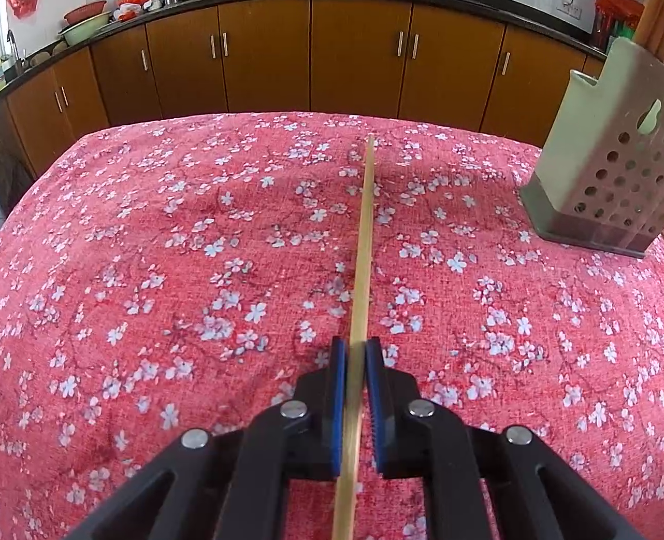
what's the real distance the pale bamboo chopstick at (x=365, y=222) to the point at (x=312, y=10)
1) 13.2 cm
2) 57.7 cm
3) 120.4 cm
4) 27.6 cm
3
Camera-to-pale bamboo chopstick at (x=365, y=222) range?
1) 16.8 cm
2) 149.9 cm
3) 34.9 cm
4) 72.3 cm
1
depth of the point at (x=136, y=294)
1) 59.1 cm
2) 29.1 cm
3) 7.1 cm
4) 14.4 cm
4
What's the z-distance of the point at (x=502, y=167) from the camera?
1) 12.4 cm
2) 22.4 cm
2
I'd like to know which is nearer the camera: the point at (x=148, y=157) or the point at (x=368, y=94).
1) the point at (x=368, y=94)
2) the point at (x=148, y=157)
2
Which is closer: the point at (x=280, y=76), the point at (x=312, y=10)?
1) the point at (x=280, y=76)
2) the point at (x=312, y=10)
2
